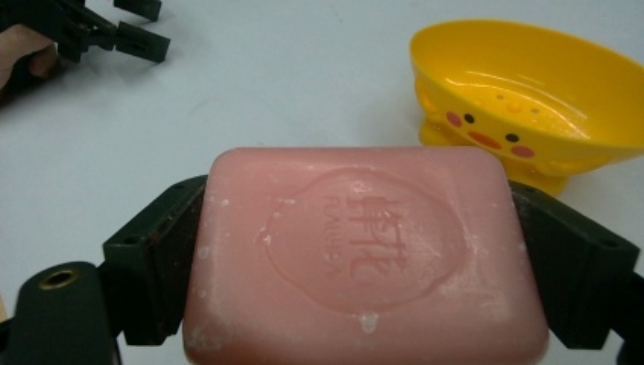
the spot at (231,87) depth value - 27.0 centimetres
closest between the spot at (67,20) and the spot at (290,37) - The spot at (67,20)
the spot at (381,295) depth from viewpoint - 6.5 centimetres
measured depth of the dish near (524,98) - 18.9 centimetres
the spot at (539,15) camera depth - 27.3 centimetres
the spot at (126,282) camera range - 6.3 centimetres
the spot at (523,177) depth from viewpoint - 18.2 centimetres
